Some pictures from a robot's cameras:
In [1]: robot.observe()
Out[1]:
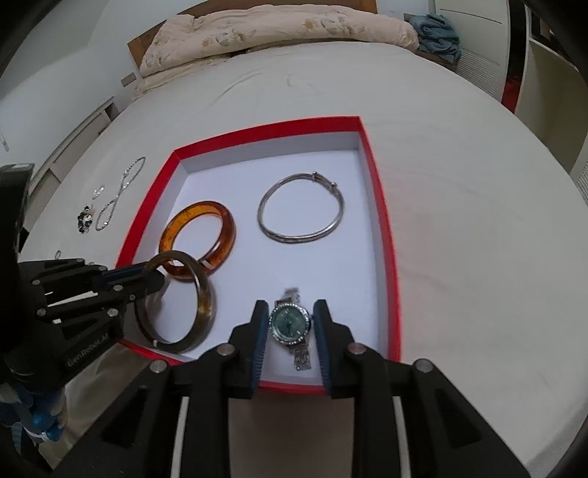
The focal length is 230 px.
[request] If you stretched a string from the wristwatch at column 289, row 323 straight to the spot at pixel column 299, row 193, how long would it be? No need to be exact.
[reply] Approx. 10cm
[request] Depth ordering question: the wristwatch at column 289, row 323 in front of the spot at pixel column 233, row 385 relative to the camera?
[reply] No
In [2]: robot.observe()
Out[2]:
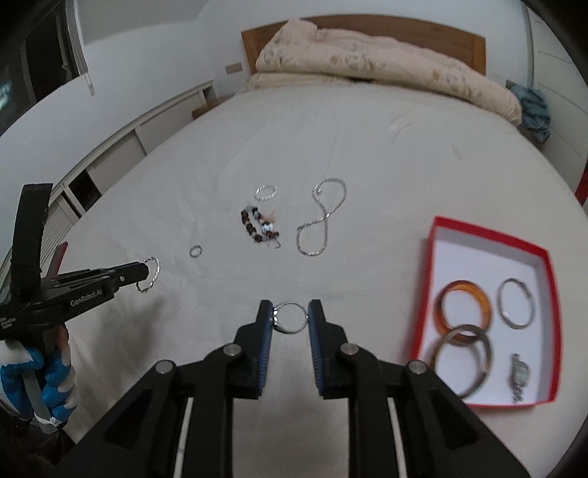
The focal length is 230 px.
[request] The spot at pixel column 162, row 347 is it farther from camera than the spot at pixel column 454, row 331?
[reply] Yes
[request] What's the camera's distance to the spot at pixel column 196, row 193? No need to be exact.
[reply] Approx. 41cm
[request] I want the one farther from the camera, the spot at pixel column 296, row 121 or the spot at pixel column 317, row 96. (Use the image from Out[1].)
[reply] The spot at pixel column 317, row 96
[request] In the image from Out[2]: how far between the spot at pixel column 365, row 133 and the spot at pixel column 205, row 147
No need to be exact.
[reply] Approx. 44cm
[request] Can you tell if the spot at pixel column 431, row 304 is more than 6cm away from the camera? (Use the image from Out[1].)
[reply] Yes
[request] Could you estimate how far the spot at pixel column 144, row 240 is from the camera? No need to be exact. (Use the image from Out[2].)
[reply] Approx. 34cm
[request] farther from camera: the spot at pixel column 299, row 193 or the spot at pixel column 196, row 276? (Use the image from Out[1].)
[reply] The spot at pixel column 299, row 193
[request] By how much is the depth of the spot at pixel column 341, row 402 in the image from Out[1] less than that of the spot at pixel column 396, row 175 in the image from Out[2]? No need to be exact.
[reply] 24cm
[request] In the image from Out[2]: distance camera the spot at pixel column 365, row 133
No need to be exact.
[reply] Approx. 47cm
